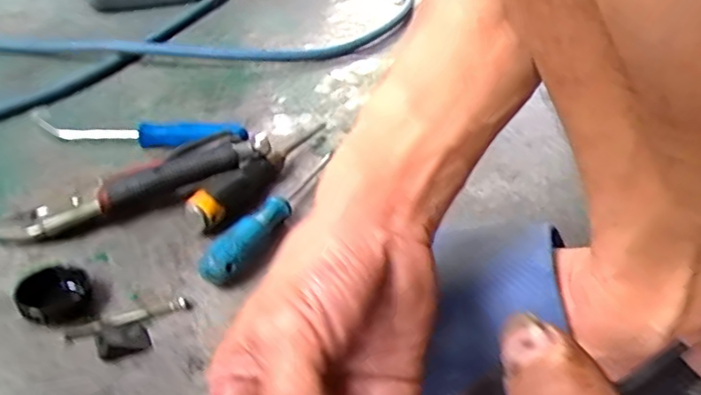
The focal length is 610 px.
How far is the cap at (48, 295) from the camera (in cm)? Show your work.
Edge pixels: (13, 295), (92, 295)
Physical size across the line of sight ≈ 5.2 cm
Size in pixels = 92 - 13 = 79 px
Distance = focal length * physical size / size in pixels = 610 * 5.2 / 79 = 40.2 cm
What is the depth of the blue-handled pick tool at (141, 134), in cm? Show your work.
Edge pixels: (40, 126), (248, 137)
Physical size across the line of sight ≈ 20.0 cm
Size in pixels = sqrt((248 - 40)^2 + (137 - 126)^2) = 208 px
Distance = focal length * physical size / size in pixels = 610 * 20.0 / 208 = 58.7 cm
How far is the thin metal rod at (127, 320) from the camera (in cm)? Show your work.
Edge pixels: (63, 337), (188, 301)
Physical size across the line of sight ≈ 8.5 cm
Size in pixels = sqrt((188 - 63)^2 + (337 - 301)^2) = 130 px
Distance = focal length * physical size / size in pixels = 610 * 8.5 / 130 = 39.9 cm
